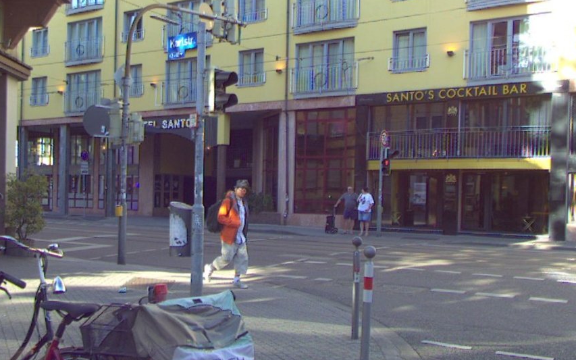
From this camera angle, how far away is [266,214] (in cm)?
2987

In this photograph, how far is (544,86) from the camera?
24.9 m

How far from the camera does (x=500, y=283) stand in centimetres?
1146

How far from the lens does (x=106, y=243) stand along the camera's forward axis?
1729 cm

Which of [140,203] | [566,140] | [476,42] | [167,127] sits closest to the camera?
[566,140]

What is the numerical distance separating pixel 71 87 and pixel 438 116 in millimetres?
19765

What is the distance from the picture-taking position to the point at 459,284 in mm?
11097

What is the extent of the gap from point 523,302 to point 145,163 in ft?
96.0

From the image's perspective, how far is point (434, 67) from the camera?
26.6 m

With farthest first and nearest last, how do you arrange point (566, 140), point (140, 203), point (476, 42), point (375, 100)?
point (140, 203)
point (375, 100)
point (476, 42)
point (566, 140)

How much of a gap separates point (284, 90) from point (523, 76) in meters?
9.29

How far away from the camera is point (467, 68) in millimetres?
26082

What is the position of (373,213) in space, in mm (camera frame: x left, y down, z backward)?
(-3323, 1340, -28108)

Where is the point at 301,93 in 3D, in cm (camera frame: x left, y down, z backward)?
(-47, -350, -2899)

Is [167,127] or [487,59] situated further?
[167,127]

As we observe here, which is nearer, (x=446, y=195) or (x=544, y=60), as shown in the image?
(x=544, y=60)

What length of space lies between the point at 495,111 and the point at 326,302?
61.3 feet

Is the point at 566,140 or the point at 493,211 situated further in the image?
the point at 493,211

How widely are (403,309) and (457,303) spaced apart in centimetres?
91

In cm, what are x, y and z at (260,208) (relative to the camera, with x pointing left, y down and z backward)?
(137, 132, -3218)

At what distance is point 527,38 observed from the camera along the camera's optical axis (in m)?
25.5

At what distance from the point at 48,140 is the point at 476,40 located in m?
25.9

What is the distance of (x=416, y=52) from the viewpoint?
27280 mm
